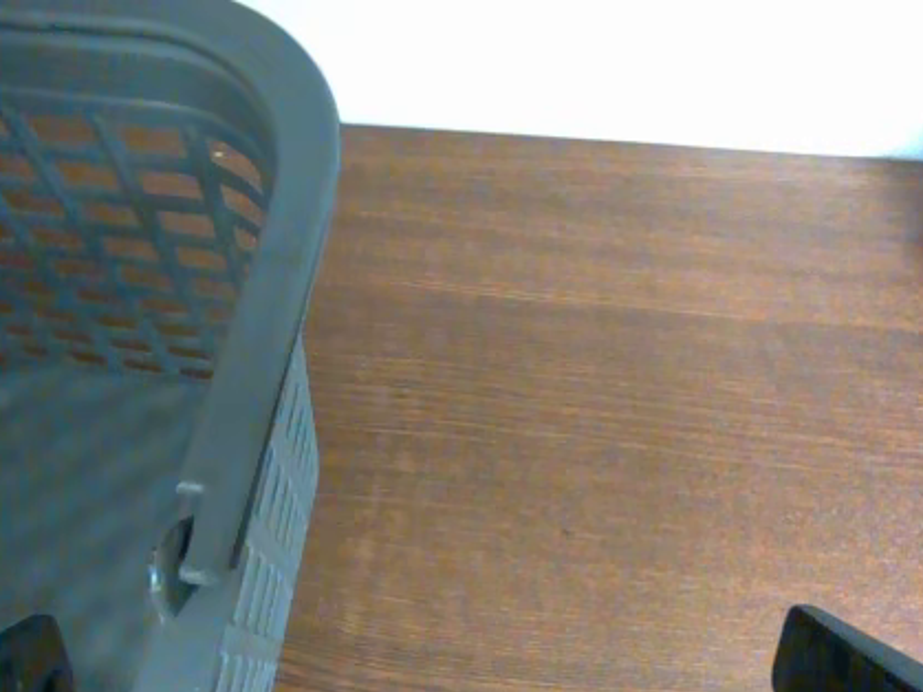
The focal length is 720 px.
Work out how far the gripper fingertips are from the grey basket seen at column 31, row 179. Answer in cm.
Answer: 28.4 centimetres.
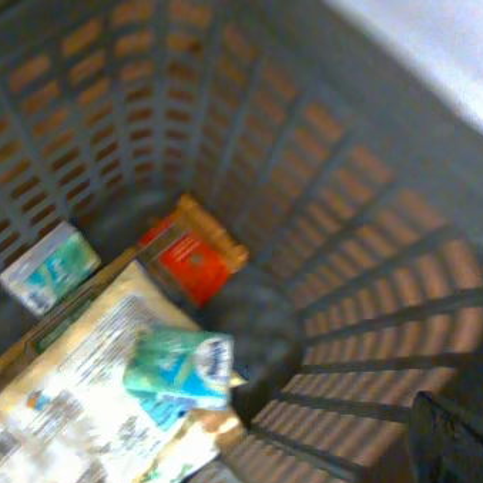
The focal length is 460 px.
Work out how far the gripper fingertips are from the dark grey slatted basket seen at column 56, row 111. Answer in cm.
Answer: 25.3 centimetres.
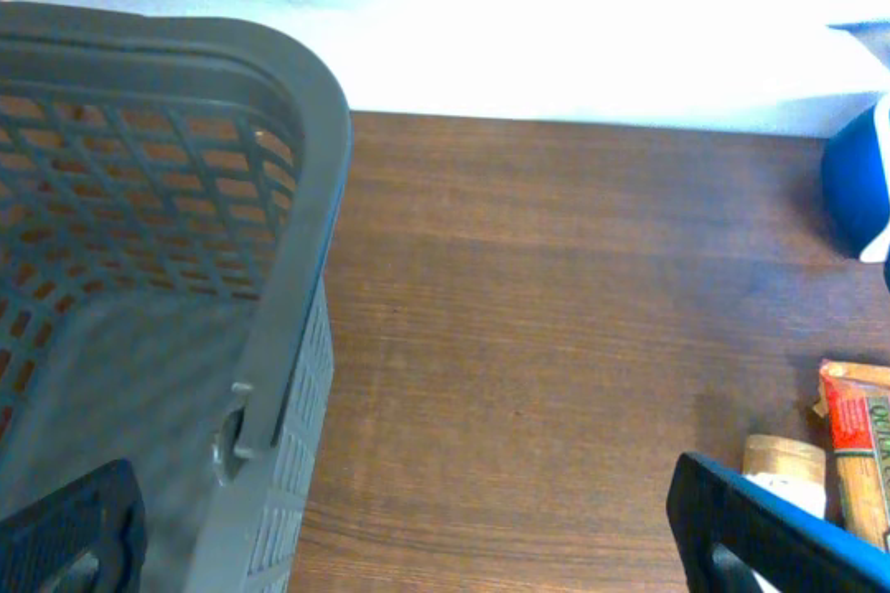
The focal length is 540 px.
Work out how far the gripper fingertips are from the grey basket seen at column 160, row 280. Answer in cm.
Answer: 41.4 centimetres.
